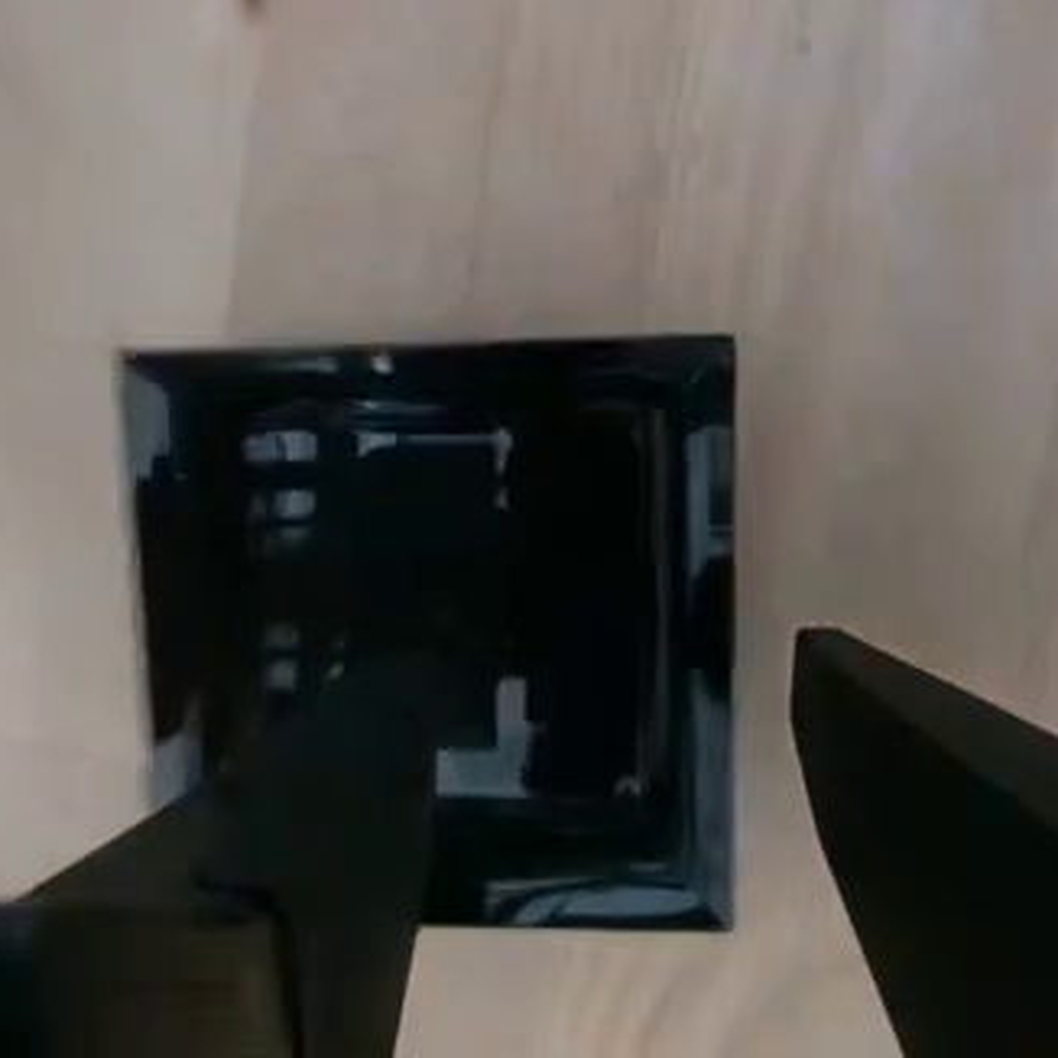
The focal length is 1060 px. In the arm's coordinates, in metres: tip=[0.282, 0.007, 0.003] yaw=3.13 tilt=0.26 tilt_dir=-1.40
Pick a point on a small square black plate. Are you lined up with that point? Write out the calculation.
Small square black plate: pixel (430, 621)
Spot straight below the gripper: (604, 658)
Error right in the picture ≈ -0.019 m
Error up in the picture ≈ 0.004 m
Picture right, in the arm's axes = (cos(yaw), sin(yaw)) = (cos(3.13), sin(3.13)) = (-1.000, 0.012)
Picture up, in the arm's axes = (-sin(yaw), cos(yaw)) = (-0.012, -1.000)
Move = error right × picture right + error up × picture up = -0.019 × (-1.000, 0.012) + 0.004 × (-0.012, -1.000) = (0.019, -0.004) m
Target = tip + move = (0.282, 0.007) + (0.019, -0.004) = (0.301, 0.003) m
Distance to move = √(0.019² + (-0.004)²) = 0.019 m
Lined up (within 0.02 m)? 0.019 < 0.02, so yes
